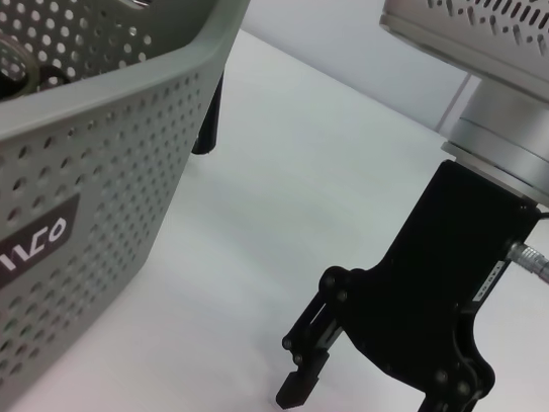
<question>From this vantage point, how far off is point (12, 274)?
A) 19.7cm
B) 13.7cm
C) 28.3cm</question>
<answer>A</answer>
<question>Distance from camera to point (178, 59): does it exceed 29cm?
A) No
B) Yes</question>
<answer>A</answer>
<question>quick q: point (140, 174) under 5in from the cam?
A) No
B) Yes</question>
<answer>A</answer>
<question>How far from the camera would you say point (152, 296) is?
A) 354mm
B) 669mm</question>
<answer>A</answer>
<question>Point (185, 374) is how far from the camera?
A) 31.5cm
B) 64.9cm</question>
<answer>A</answer>
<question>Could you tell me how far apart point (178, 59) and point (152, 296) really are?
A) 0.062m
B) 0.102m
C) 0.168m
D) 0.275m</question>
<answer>C</answer>
